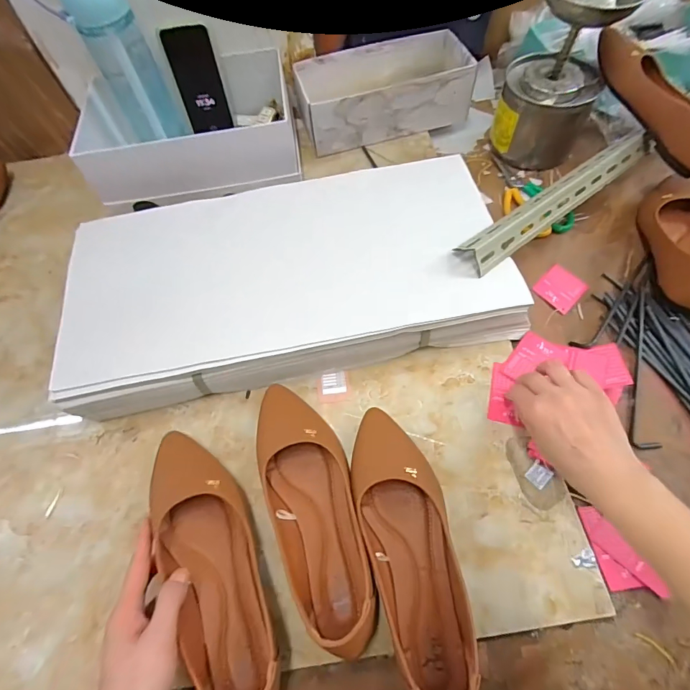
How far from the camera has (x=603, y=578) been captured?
380 mm

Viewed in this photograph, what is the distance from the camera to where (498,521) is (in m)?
0.41

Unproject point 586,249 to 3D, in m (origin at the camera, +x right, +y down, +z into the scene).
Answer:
(0.355, -0.141, 0.589)

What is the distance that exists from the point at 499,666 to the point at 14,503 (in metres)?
0.52

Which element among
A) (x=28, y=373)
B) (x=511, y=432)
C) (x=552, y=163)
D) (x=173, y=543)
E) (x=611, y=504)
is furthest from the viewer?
(x=552, y=163)

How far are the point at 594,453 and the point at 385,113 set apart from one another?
578 mm

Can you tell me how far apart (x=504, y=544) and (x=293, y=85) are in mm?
743

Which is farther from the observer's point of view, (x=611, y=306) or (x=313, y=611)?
(x=611, y=306)

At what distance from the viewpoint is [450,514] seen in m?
0.41

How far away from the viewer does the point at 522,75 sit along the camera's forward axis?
0.60 metres

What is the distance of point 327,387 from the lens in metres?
0.49

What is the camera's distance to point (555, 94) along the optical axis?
1.915 ft

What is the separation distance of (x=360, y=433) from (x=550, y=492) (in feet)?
0.67

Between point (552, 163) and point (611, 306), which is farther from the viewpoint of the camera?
point (552, 163)

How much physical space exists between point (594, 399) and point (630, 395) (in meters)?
0.14

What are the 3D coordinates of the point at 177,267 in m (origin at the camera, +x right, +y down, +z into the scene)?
(-0.235, -0.110, 0.564)

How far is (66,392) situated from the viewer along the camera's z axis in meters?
0.44

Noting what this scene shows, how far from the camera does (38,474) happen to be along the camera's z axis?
0.46 meters

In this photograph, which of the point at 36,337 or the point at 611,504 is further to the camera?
the point at 36,337

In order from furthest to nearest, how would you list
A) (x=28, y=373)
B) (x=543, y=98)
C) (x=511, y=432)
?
(x=543, y=98) > (x=28, y=373) > (x=511, y=432)

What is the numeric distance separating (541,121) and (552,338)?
35.6 cm

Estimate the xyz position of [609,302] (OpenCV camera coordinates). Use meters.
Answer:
(0.348, -0.056, 0.529)

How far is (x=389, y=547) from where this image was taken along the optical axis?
0.39 m
